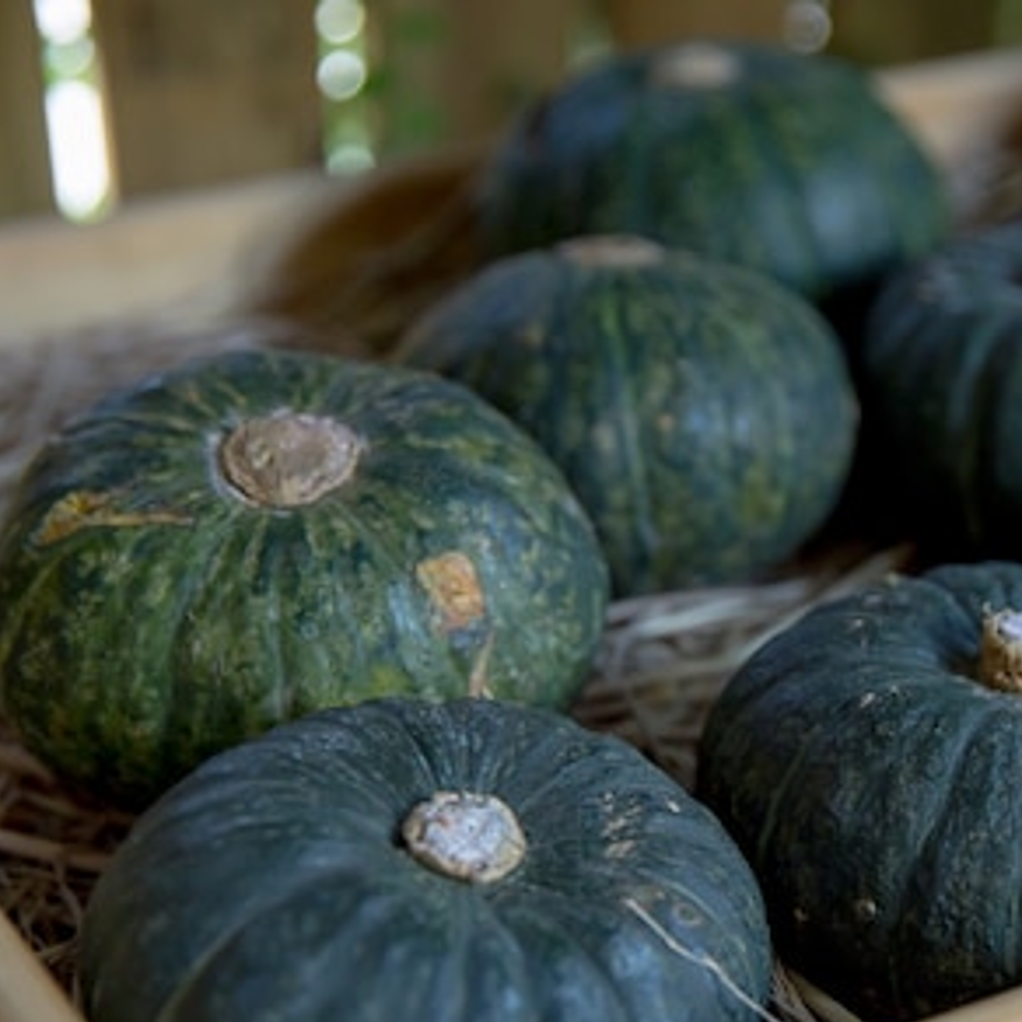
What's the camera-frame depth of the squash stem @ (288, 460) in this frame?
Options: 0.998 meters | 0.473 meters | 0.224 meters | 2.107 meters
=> 0.998 meters
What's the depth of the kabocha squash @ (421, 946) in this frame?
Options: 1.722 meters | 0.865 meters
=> 0.865 meters
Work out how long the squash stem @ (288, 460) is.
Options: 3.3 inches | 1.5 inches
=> 1.5 inches
